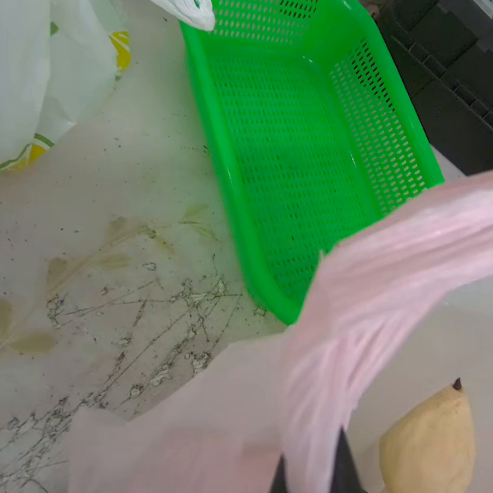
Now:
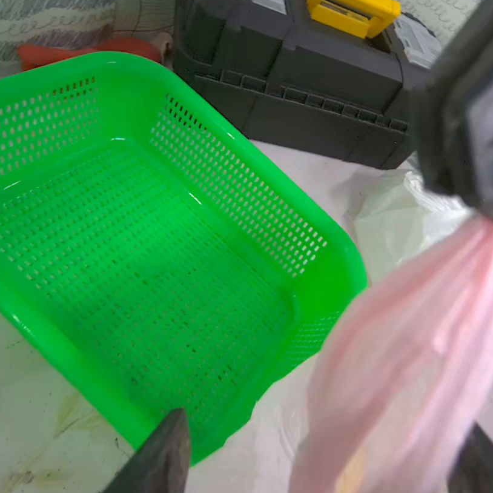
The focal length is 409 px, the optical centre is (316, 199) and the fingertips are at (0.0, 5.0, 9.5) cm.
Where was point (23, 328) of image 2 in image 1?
[213, 130]
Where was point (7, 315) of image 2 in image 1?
[205, 116]
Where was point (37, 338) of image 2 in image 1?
[219, 143]
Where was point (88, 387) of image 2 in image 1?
[237, 198]
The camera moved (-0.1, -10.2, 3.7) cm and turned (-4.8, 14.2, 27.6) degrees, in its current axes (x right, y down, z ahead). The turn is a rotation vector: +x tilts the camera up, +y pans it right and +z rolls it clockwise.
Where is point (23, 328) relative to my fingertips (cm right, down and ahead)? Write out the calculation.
Same point in image 1: (213, 130)
Lens distortion: small
With the camera's turn undone = (213, 130) rotated by (4.8, -14.2, -27.6) degrees = (65, 175)
Disparity in y = 175 - 328 = -153 px
Pixels from centre = 175 - 199 = -24 px
Depth = (focal length * move down - pixels from centre * move ahead) / disparity = (409 * (-10.2) - (-24) * 3.7) / (-153) = (-4171.8 - (-88.8)) / (-153) = -4083 / (-153) = 26.7 cm
Right of the camera ~ -19.2 cm
Down from the camera ~ 7.9 cm
From the fingertips = (right, down, depth) - fingertips = (-19.2, 7.9, 26.7) - (0.0, 5.0, 9.5) = (-19.2, 2.9, 17.2) cm
If I closed now, would that point be between the fingertips? no
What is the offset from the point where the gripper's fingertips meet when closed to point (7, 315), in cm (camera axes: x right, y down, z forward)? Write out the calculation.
Same point in image 1: (205, 116)
Lens distortion: small, but non-square pixels can throw off triangulation
Depth by eye ~ 26.7 cm
Right of the camera ~ -20.2 cm
Down from the camera ~ 7.1 cm
From the fingertips = (right, down, depth) - fingertips = (-20.2, 7.1, 26.7) - (0.0, 5.0, 9.5) = (-20.2, 2.1, 17.2) cm
If I closed now, would that point be between the fingertips? no
